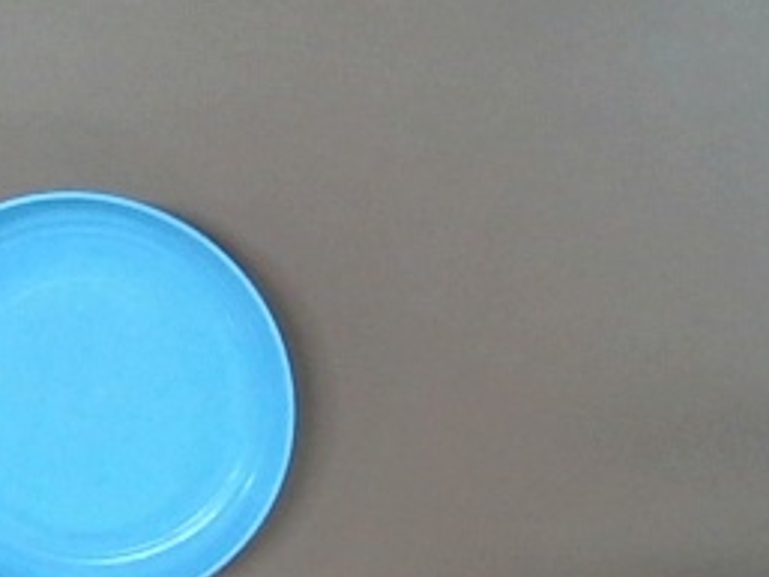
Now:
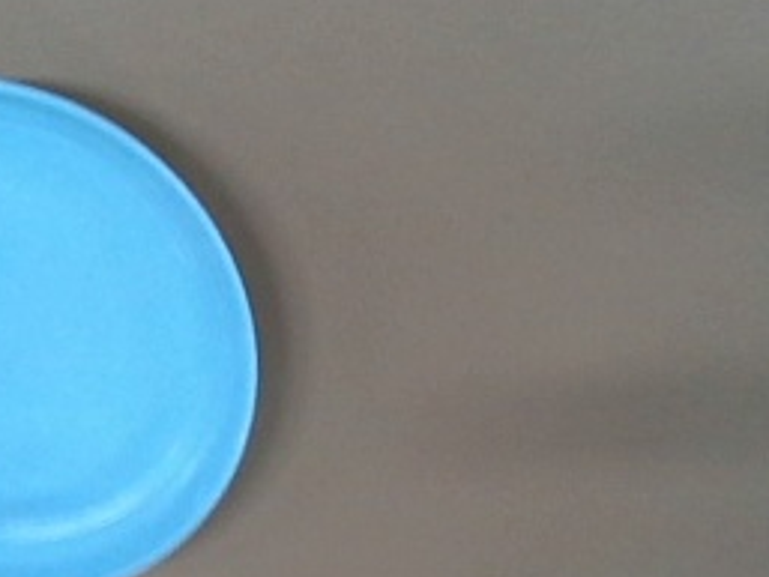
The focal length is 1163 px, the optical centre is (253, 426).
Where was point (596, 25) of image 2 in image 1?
[556, 194]
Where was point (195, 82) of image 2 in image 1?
[262, 213]
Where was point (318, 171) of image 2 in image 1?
[348, 286]
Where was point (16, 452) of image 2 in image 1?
[92, 492]
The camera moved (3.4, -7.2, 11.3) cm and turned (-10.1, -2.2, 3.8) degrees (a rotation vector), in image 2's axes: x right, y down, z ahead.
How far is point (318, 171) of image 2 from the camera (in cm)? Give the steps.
Match in image 1: (348, 286)
Lens distortion: small
With the camera's turn undone = (348, 286) rotated by (10.1, 2.2, -3.8) degrees = (381, 62)
Disparity in y = 62 - 171 = -109 px
Pixels from centre = 62 - 426 = -364 px
Depth = (focal length * move down - pixels from centre * move ahead) / disparity = (1163 * (-7.2) - (-364) * 11.3) / (-109) = (-8373.6 - (-4113.2)) / (-109) = -4260.4 / (-109) = 39.1 cm
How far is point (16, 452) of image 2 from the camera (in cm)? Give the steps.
Match in image 1: (92, 492)
Lens distortion: small
With the camera's turn undone = (92, 492) rotated by (10.1, 2.2, -3.8) degrees = (135, 296)
Disparity in y = 296 - 452 = -156 px
Pixels from centre = 296 - 426 = -130 px
Depth = (focal length * move down - pixels from centre * move ahead) / disparity = (1163 * (-7.2) - (-130) * 11.3) / (-156) = (-8373.6 - (-1469)) / (-156) = -6904.6 / (-156) = 44.3 cm
